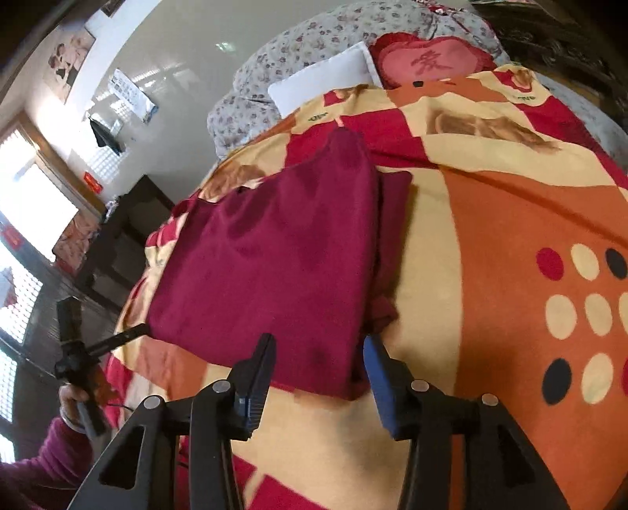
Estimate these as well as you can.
### am i right that pixel x=311, y=111 is further from camera than the garment at x=274, y=267
yep

### In this picture, how far from the camera is pixel x=519, y=263?
The distance between the camera and pixel x=519, y=263 comes out to 150 mm.

### From the camera, how far is pixel x=251, y=237?
The z-distance from the camera to pixel x=251, y=237 is 285 mm.

### Let me check the distance from pixel x=270, y=100 to the garment at x=274, y=267.
The segment joining pixel x=270, y=100 and the garment at x=274, y=267 has a length of 899 mm.

### How far off is pixel x=270, y=100 from whoever took this picture?
Judging by eye, pixel x=270, y=100 is 773 mm from the camera.

### Report the depth value at pixel x=517, y=210.
Pixel x=517, y=210 lies at roughly 165 mm from the camera.

### Looking at this photo, what's the depth of pixel x=207, y=86?
In camera coordinates, pixel x=207, y=86 has a depth of 935 mm.

### Pixel x=517, y=210 from pixel x=519, y=263, distance?
Straight-line distance, pixel x=517, y=210 to pixel x=519, y=263: 59 mm.

